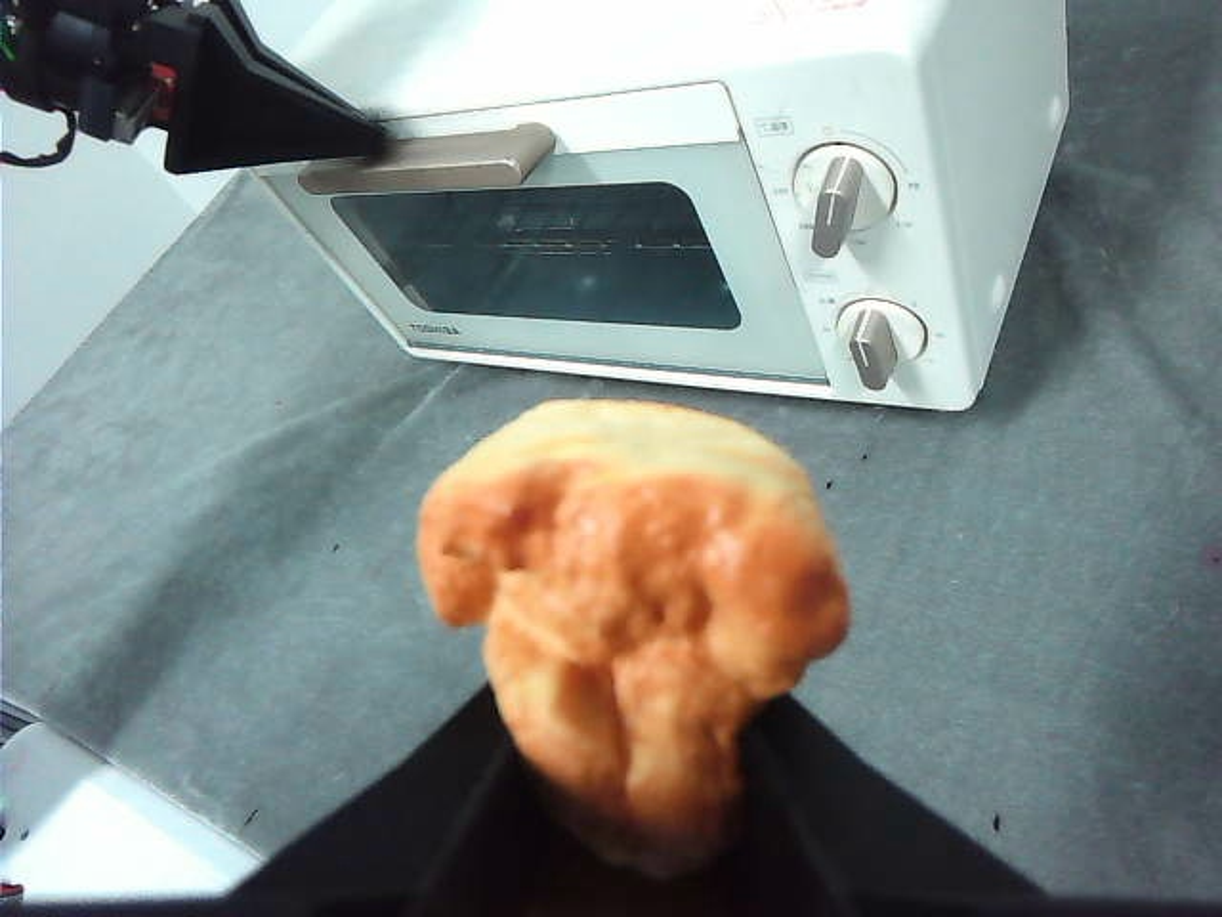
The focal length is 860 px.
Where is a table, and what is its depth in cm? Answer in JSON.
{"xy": [1032, 629], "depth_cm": 34.0}
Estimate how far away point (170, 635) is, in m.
0.543
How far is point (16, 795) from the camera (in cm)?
50.9
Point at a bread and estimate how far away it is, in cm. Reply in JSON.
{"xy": [634, 595], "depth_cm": 8.3}
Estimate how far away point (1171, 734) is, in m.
0.301
